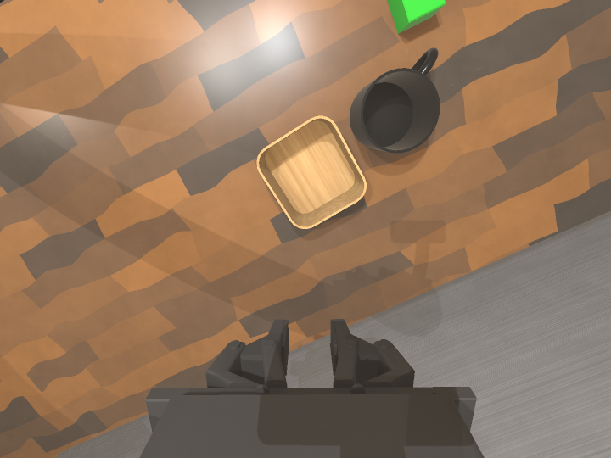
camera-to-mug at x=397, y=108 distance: 392 mm
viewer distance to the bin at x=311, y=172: 416 mm
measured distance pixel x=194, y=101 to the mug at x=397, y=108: 258 mm
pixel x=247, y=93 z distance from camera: 388 mm
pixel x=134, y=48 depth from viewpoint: 371 mm
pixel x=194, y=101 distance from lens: 390 mm
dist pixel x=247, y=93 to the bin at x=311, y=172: 128 mm
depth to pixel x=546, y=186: 430 mm
